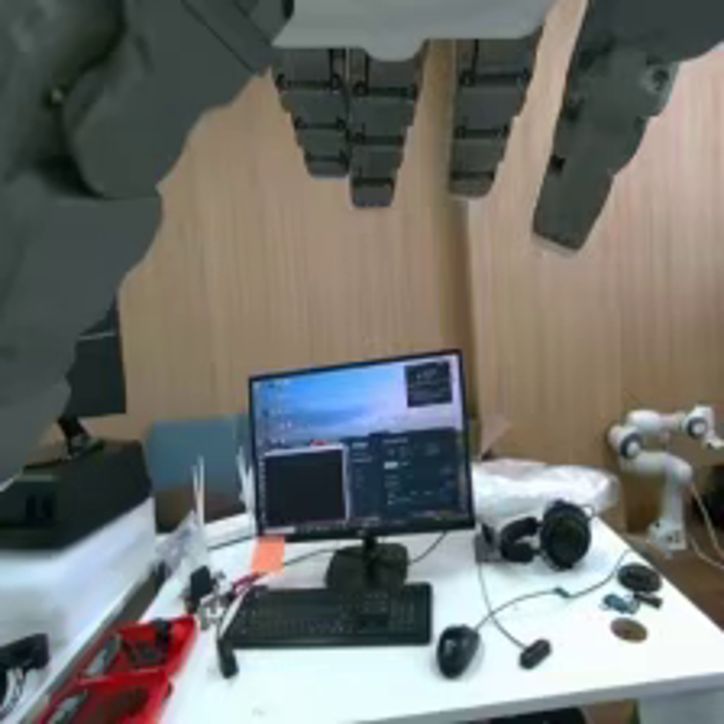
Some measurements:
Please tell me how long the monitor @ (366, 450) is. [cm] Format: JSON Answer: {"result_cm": 53.0}
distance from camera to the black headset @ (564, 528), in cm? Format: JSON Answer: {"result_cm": 100.8}
